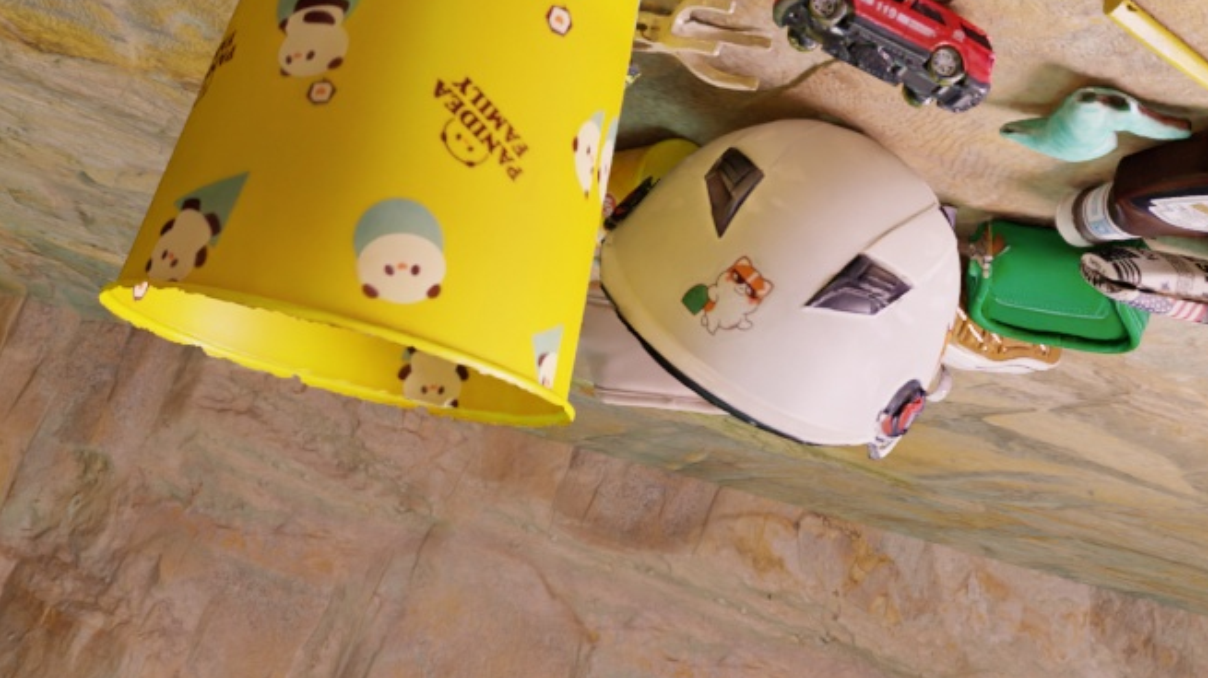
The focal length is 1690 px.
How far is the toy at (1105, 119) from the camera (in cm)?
95.2
